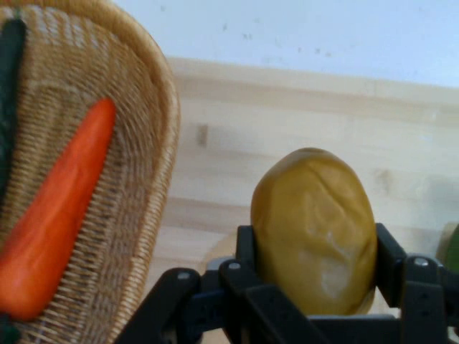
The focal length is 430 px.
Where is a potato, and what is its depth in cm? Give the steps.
Position in the image: (315, 229)
Opposite edges: (254, 234), (375, 229)
Size in the image = √((375 − 254)² + (234 − 229)²) = 121 px
Real size ≈ 4.6 cm
Depth = focal length × real size / size in the image = 430 × 4.6 / 121 = 16.3 cm
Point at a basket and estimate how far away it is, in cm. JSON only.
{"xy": [148, 143], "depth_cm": 34.0}
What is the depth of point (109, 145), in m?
0.347
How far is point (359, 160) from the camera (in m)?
0.357
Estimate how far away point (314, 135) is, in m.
0.366
